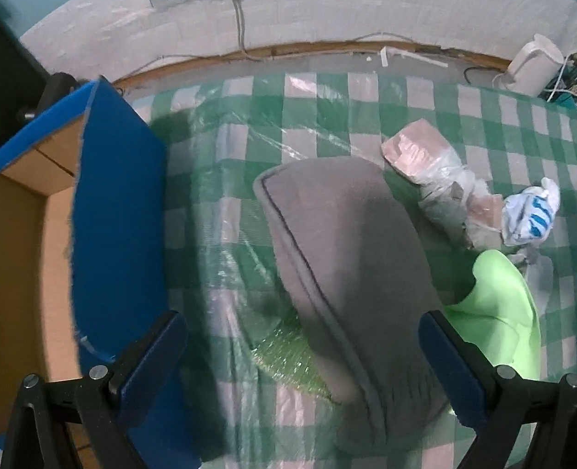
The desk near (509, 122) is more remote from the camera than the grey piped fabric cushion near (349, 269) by 0.055 meters.
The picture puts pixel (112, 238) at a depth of 0.155 meters.
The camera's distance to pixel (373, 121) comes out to 0.236 meters.
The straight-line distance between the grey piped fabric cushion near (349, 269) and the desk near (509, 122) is 0.261 meters.
